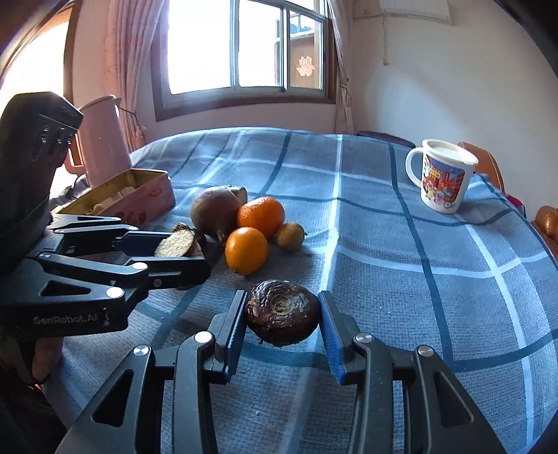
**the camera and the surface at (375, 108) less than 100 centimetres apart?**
no

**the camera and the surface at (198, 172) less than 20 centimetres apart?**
no

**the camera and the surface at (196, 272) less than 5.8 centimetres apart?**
no

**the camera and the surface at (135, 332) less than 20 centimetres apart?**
yes

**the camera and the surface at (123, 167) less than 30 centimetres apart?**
no

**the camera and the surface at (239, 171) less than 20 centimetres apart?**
no

